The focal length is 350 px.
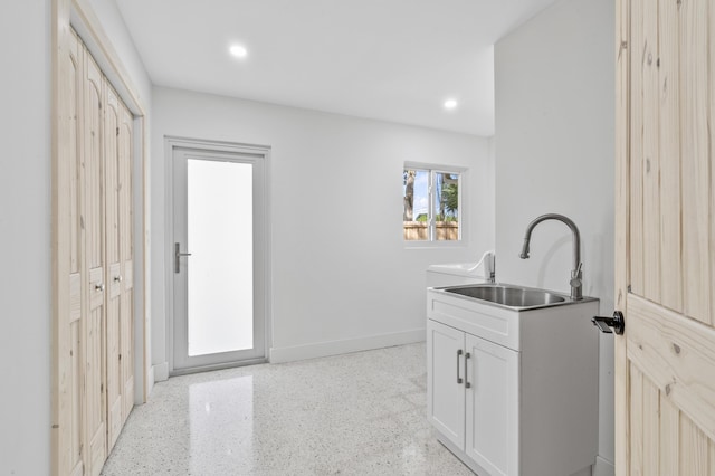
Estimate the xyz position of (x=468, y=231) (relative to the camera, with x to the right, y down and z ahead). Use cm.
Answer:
(142, -8, 454)

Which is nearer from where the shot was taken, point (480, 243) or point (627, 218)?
point (627, 218)

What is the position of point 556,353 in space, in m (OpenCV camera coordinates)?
(0.89, 0.52, 1.59)

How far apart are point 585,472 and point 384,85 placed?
291 centimetres

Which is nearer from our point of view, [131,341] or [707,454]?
[707,454]

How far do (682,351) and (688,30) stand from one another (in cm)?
55

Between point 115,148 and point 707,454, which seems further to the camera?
point 115,148

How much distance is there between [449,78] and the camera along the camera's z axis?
2914 mm

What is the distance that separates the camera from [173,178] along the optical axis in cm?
315

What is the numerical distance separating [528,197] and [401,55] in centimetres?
135

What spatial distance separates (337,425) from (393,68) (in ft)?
8.51

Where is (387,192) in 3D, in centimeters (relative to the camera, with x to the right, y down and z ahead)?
(33, -51, 398)

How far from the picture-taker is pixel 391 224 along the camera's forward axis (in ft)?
13.1

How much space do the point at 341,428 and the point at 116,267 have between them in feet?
5.56

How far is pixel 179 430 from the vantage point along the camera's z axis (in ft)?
7.29

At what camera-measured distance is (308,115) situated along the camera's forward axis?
11.7ft

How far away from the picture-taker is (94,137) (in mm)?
1788

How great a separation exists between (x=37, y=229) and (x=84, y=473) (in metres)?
1.25

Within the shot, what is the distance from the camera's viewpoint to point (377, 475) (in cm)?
178

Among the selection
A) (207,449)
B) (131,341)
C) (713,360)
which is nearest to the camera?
(713,360)

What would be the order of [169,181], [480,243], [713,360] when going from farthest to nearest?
[480,243]
[169,181]
[713,360]

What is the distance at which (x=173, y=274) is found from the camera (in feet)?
10.3

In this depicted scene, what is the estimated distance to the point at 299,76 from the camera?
2.86 meters
